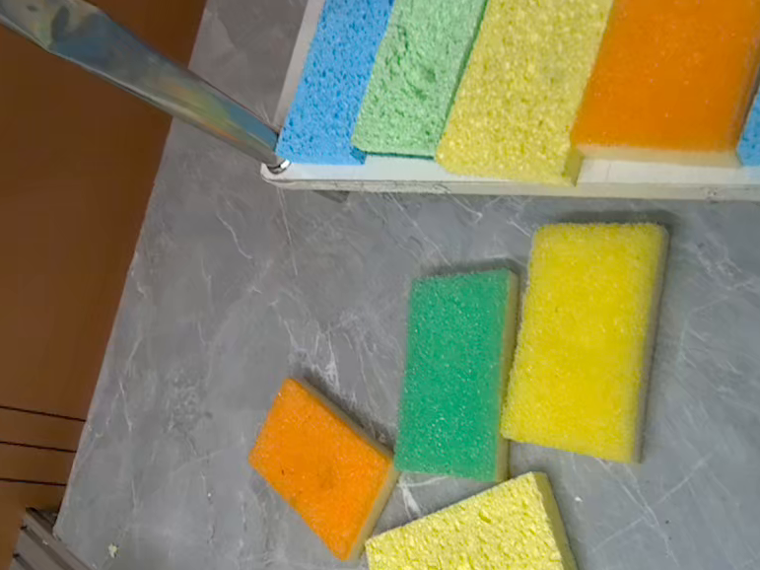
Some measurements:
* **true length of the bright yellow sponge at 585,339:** 0.11 m
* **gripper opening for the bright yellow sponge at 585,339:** 0.07 m
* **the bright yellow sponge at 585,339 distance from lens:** 0.35 m
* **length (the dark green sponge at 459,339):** 0.11 m
